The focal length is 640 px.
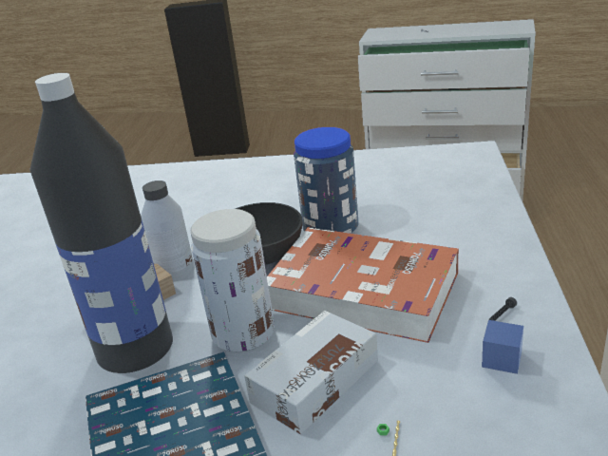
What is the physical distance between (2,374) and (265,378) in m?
0.315

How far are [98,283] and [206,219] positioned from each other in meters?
0.125

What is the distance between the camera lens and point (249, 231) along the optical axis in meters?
0.627

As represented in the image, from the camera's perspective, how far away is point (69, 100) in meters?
0.560

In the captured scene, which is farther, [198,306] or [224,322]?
[198,306]

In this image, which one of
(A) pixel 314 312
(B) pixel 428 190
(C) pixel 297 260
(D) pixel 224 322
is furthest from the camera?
(B) pixel 428 190

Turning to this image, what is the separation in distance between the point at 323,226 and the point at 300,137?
122mm

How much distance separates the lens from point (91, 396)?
0.621 metres

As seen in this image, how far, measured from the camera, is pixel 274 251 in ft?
2.591

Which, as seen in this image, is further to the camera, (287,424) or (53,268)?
(53,268)

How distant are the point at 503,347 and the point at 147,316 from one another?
356 mm

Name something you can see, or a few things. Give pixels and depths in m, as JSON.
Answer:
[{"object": "block", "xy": [503, 347], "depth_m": 0.611}, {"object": "book", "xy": [366, 281], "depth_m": 0.715}, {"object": "bottle", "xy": [98, 232], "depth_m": 0.591}]

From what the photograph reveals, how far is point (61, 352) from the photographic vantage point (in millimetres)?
716

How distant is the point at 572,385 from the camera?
60.2 cm

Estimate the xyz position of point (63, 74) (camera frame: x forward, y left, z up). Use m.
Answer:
(0.565, 0.217, 0.138)

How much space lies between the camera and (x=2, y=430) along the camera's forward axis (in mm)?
620

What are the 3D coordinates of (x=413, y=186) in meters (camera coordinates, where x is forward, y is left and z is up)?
(0.978, -0.167, 0.063)

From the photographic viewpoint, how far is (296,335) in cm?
64.4
